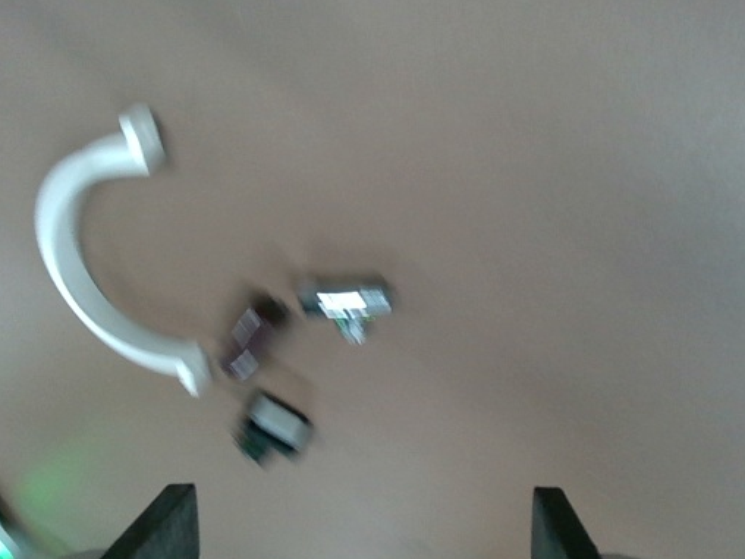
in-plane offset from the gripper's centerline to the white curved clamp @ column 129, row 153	left by 153 millimeters, up by 136 millimeters
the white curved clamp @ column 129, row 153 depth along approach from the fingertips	187 millimeters
